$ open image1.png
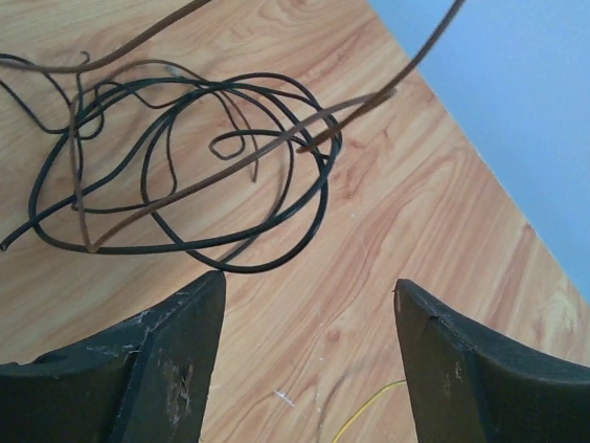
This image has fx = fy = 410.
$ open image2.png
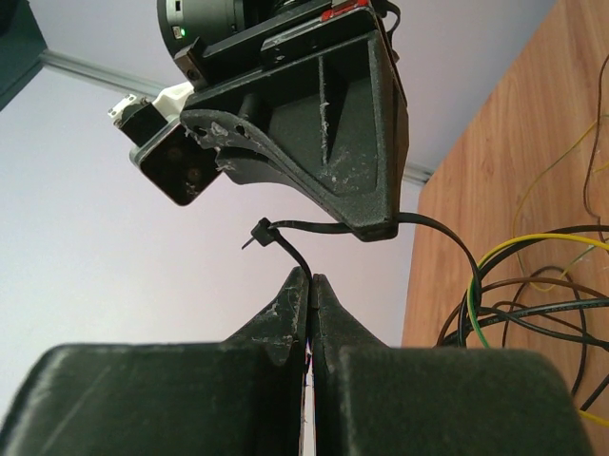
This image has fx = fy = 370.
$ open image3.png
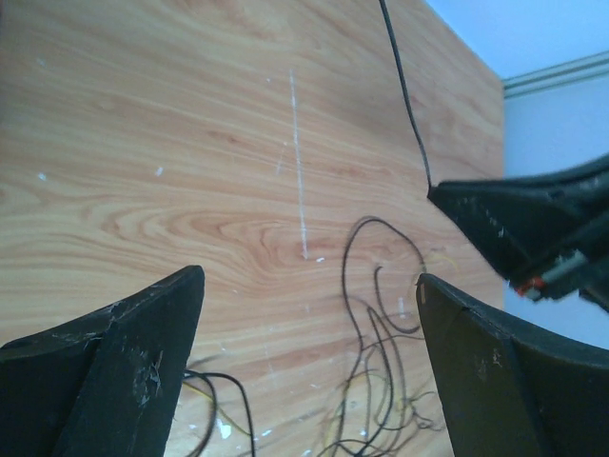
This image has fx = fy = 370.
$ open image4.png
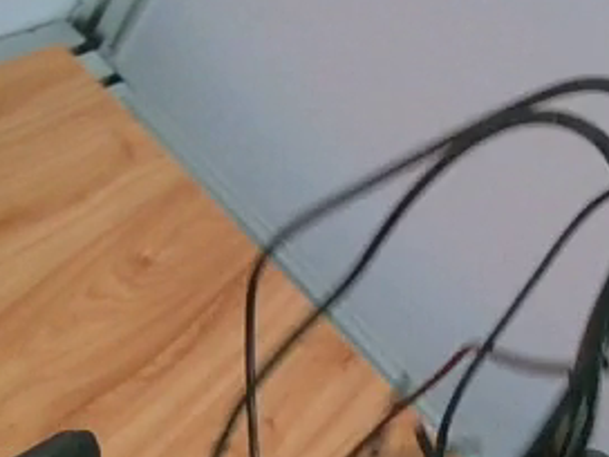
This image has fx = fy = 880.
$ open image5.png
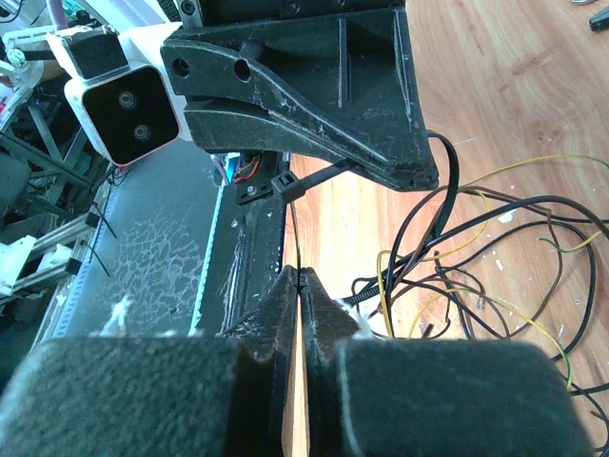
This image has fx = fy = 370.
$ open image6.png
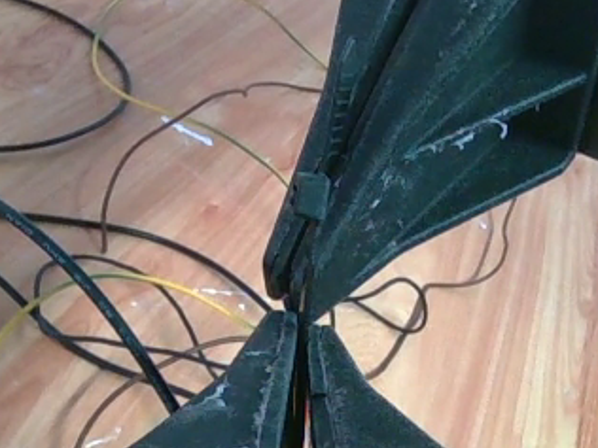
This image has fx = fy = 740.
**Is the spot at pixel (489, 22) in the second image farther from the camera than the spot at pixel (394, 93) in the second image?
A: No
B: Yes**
B: Yes

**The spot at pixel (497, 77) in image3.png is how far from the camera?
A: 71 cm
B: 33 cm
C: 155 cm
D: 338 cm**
A: 71 cm

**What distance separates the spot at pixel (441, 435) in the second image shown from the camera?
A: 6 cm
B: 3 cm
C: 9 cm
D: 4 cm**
B: 3 cm

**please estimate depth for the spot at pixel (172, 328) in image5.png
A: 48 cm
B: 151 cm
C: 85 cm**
A: 48 cm

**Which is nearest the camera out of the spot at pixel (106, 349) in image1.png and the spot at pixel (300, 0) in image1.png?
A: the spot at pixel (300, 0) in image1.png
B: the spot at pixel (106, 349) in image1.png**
B: the spot at pixel (106, 349) in image1.png

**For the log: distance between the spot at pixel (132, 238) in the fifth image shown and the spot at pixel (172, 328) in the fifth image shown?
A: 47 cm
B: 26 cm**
B: 26 cm

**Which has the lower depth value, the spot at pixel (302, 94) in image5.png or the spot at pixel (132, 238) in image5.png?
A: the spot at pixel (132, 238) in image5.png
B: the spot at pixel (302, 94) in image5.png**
B: the spot at pixel (302, 94) in image5.png

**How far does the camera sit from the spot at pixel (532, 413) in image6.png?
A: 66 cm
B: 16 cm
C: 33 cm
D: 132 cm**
C: 33 cm

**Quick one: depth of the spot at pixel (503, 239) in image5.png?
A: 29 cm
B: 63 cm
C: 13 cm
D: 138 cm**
A: 29 cm

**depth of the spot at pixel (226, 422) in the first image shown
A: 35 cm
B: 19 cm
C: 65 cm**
B: 19 cm

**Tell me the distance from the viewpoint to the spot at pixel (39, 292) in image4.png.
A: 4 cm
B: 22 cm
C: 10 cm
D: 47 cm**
D: 47 cm

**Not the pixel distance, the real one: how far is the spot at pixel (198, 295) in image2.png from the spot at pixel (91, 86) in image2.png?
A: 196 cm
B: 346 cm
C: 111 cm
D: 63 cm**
D: 63 cm

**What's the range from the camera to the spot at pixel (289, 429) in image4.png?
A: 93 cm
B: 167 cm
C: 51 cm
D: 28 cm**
C: 51 cm

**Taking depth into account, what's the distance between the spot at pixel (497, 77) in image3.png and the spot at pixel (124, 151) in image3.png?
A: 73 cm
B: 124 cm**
A: 73 cm

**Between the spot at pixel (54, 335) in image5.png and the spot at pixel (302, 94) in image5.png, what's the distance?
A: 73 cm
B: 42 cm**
A: 73 cm

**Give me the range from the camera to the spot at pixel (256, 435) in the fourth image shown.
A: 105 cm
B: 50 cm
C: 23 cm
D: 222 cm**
B: 50 cm

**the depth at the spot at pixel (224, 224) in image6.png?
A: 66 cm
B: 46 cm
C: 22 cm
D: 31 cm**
D: 31 cm

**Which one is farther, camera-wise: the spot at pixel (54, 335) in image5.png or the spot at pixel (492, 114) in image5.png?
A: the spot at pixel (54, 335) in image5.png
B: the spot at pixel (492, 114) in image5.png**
A: the spot at pixel (54, 335) in image5.png

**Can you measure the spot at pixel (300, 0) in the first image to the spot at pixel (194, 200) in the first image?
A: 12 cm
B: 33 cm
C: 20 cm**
C: 20 cm

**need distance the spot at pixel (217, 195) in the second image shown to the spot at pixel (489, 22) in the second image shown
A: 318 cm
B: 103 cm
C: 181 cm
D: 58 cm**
D: 58 cm

